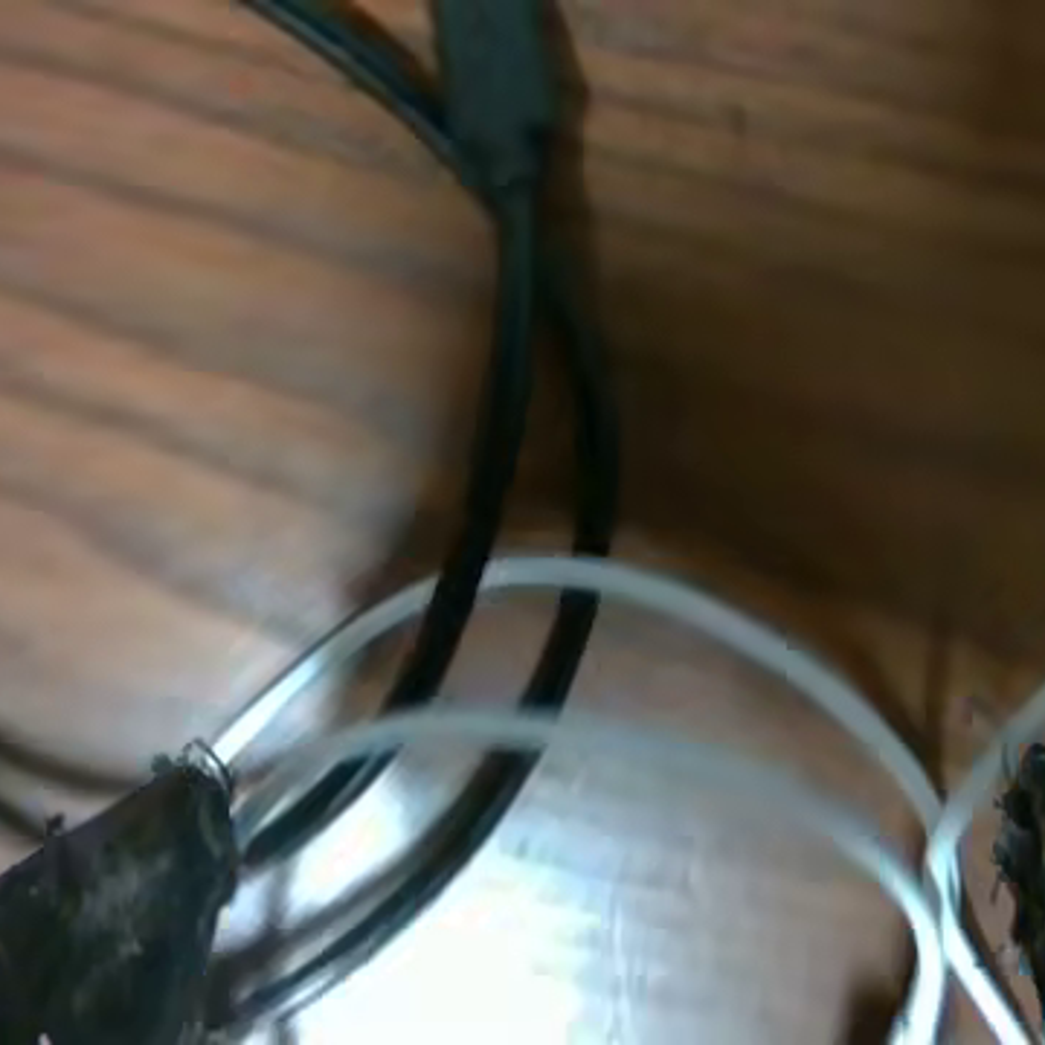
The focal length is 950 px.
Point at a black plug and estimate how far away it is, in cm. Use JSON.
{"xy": [500, 85], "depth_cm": 11.4}
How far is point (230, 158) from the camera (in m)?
0.119
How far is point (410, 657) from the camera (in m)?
0.123
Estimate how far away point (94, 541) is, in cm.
12.7
